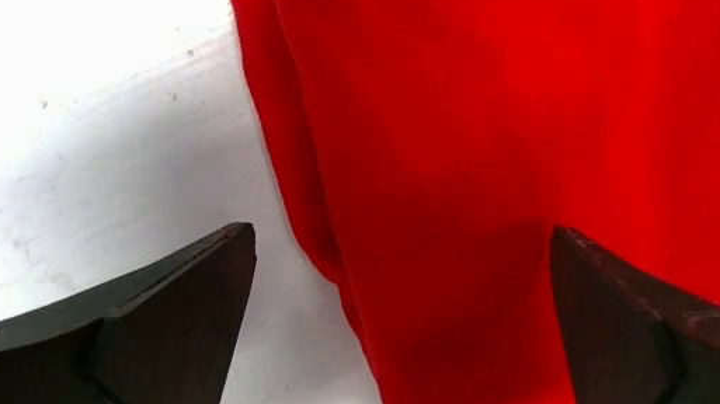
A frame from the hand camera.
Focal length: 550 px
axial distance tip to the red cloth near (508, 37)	4.8 cm.
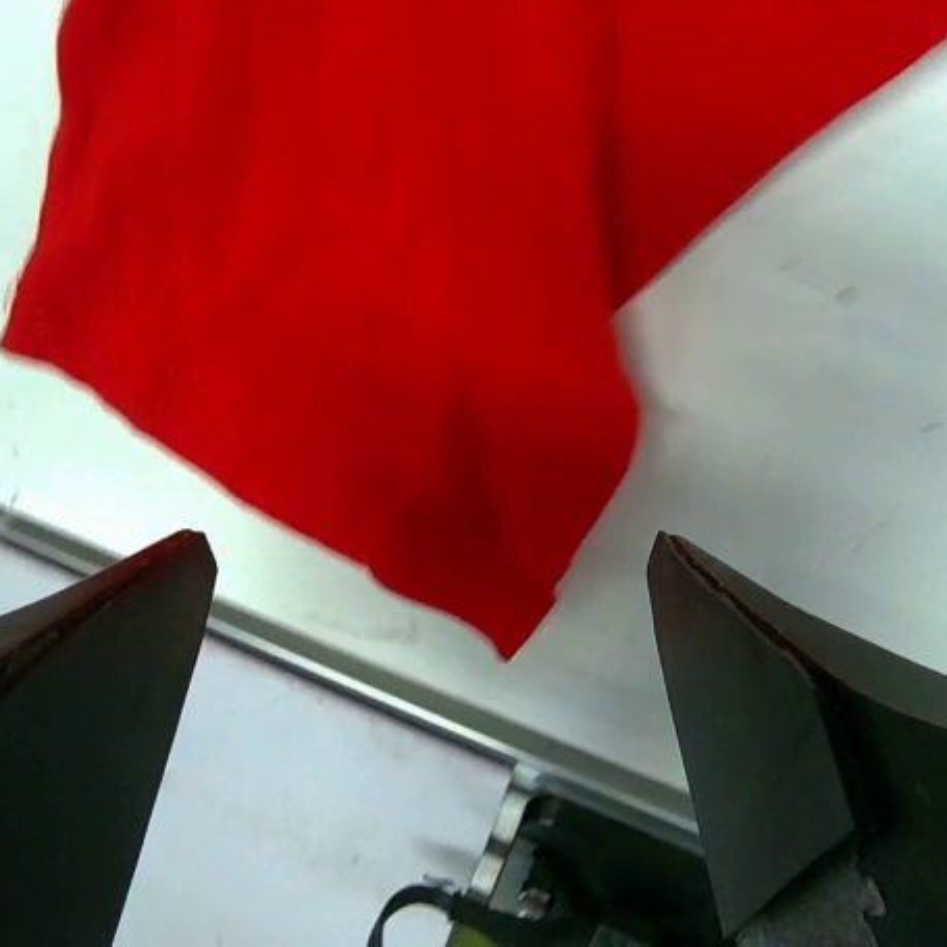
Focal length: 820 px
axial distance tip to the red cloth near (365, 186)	7.4 cm.
